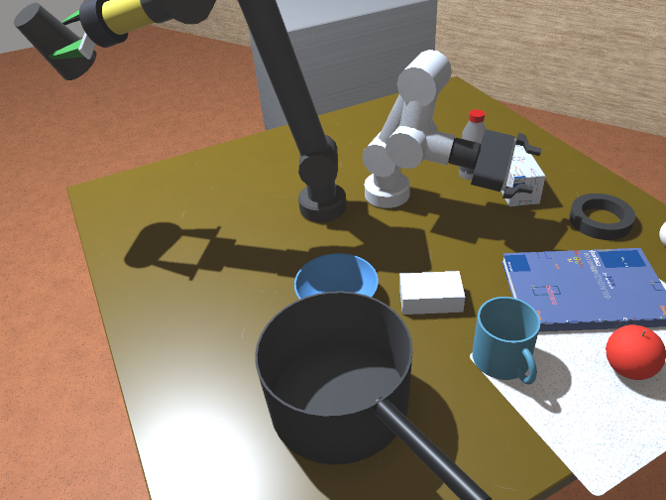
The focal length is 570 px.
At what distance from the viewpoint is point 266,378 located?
2.545ft

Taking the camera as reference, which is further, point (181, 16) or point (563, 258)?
point (563, 258)

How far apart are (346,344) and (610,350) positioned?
1.237 ft

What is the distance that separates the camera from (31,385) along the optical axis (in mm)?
1990

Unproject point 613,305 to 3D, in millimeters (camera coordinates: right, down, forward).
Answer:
(439, 86, 875)

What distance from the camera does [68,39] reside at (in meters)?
0.919

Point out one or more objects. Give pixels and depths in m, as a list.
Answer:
- pot [342,375]: 0.832 m
- block [431,293]: 0.901 m
- cup [52,40]: 0.903 m

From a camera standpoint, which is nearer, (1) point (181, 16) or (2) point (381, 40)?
(1) point (181, 16)

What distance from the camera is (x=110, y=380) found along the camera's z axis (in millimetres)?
1981

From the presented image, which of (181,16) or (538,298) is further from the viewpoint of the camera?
(538,298)

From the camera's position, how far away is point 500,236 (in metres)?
1.045

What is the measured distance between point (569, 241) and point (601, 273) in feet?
0.356

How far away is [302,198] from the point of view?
1115 millimetres

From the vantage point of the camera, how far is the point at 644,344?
0.753 m

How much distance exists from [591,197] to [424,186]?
32.4cm

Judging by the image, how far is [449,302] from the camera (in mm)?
898

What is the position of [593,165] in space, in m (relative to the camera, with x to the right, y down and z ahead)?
(0.556, -0.181, 1.200)

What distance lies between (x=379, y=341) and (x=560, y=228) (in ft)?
1.481
